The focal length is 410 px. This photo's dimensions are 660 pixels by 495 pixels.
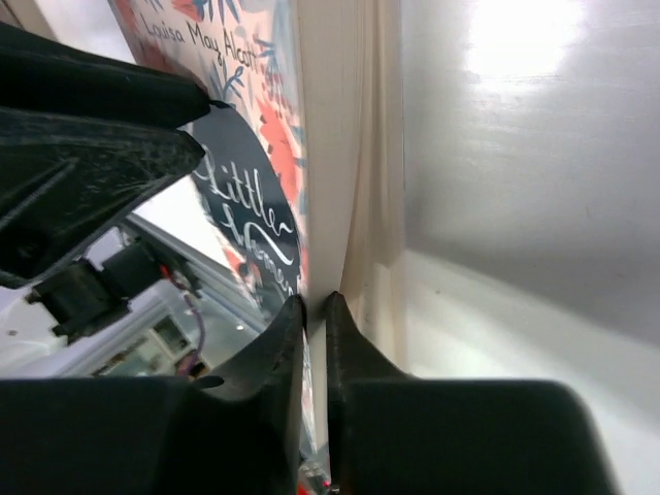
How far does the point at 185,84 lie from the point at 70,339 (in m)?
0.433

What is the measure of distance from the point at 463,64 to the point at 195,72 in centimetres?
9.6

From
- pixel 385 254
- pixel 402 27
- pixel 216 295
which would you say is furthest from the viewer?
pixel 216 295

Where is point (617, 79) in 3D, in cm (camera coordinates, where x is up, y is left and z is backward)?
(3.2, -5.4, -7.6)

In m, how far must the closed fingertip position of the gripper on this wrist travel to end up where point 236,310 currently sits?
0.309

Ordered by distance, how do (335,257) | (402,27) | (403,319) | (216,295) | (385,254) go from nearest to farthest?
(402,27) → (335,257) → (385,254) → (403,319) → (216,295)

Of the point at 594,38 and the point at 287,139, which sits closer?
the point at 594,38

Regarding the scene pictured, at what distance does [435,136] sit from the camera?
11.6 centimetres

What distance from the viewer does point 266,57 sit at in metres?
0.109

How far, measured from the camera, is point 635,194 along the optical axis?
0.282ft

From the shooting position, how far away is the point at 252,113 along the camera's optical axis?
129mm

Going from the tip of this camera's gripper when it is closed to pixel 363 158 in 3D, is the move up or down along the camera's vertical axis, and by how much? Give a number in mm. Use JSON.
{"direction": "up", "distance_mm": 48}

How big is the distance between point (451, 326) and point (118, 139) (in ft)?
0.461

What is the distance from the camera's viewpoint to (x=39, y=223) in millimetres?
145

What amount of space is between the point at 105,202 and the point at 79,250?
0.081 ft

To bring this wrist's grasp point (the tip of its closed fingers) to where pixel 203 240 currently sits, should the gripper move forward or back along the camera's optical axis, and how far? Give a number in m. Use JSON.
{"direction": "forward", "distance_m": 0.220}

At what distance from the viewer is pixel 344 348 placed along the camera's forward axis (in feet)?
0.301

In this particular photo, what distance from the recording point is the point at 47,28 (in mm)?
303

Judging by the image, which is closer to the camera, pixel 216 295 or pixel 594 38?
pixel 594 38

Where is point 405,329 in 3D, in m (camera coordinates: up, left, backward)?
(-0.039, -0.036, -0.199)

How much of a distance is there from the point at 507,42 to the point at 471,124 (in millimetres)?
22

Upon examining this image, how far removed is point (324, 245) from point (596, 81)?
8.0 cm

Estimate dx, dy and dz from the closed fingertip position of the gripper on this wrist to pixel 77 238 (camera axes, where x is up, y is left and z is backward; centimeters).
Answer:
(2.4, 8.9, -0.1)

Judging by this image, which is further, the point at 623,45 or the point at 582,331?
the point at 582,331

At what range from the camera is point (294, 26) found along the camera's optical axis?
97mm

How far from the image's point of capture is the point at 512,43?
8.6 centimetres

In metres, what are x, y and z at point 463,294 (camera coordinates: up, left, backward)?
(-0.016, -0.049, -0.150)
